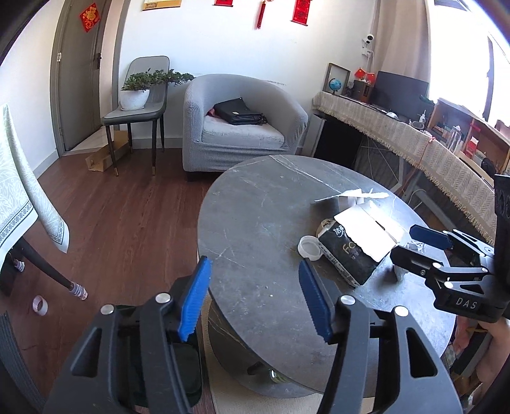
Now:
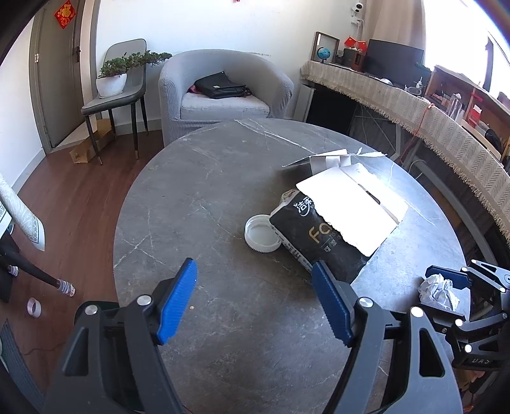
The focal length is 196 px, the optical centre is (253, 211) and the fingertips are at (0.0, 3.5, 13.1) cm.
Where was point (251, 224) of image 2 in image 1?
[302, 241]
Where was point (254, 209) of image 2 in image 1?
[300, 231]
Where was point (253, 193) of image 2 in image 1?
[297, 219]
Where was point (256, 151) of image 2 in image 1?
[292, 186]
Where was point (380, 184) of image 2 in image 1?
[385, 215]
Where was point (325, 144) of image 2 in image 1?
[342, 181]
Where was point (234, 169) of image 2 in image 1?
[280, 200]
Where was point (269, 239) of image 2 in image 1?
[315, 252]
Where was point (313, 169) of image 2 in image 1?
[339, 205]
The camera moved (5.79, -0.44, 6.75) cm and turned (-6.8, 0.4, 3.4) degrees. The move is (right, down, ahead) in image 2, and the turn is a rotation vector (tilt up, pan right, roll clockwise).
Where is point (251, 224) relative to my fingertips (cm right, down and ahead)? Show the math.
Same point in image 1: (302, 241)
Lens distortion: small
Without the rotation = (302, 241) rotated by (6.8, -0.4, -3.4) degrees = (301, 215)
Parallax in x = 301 − 251 = 50 px
Pixels from centre = 301 − 253 = 48 px
Depth = (focal length × move right − pixels from centre × move ahead) ÷ parallax = (196 × 5.79 − 48 × 6.75) ÷ 50 = (1134.84 − 324) ÷ 50 = 810.84 ÷ 50 = 16.2 cm
Right of the camera = (x − centre x) × depth ÷ focal length = (251 − 253) × 16.2 ÷ 196 = -0.2 cm
Down from the camera = (y − centre y) × depth ÷ focal length = (224 − 211) × 16.2 ÷ 196 = 1.1 cm
From the fingertips = (right, down, depth) − fingertips = (-0.2, 1.1, 16.2) − (0.0, 3.5, 13.1) = (-0.2, -2.4, 3.1) cm
Is that point where the fingertips would close? no
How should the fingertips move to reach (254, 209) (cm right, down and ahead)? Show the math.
Same point in image 1: (300, 231)
Lens distortion: small
Without the rotation = (300, 231) rotated by (6.8, -0.4, -3.4) degrees = (299, 205)
Parallax in x = 299 − 254 = 45 px
Pixels from centre = 299 − 253 = 46 px
Depth = (focal length × move right − pixels from centre × move ahead) ÷ parallax = (196 × 5.79 − 46 × 6.75) ÷ 45 = (1134.84 − 310.5) ÷ 45 = 824.34 ÷ 45 = 18.3 cm
Right of the camera = (x − centre x) × depth ÷ focal length = (254 − 253) × 18.3 ÷ 196 = 0.1 cm
Down from the camera = (y − centre y) × depth ÷ focal length = (209 − 211) × 18.3 ÷ 196 = -0.2 cm
From the fingertips = (right, down, depth) − fingertips = (0.1, -0.2, 18.3) − (0.0, 3.5, 13.1) = (0.1, -3.7, 5.2) cm
Is that point where the fingertips would close? no
